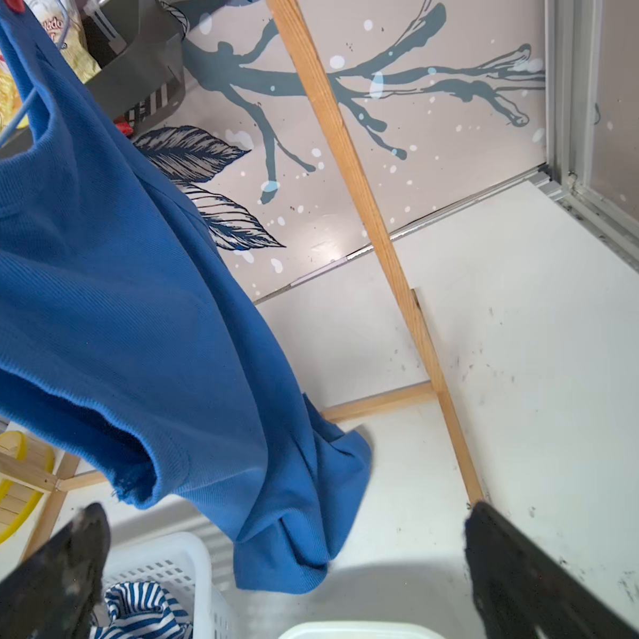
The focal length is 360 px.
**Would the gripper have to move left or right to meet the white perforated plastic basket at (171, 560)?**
Confirmed: left.

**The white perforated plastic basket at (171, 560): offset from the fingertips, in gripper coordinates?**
Move 10.0 cm to the left, 23.0 cm down and 12.7 cm forward.

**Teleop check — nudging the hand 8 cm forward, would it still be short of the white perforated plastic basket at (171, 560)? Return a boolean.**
True

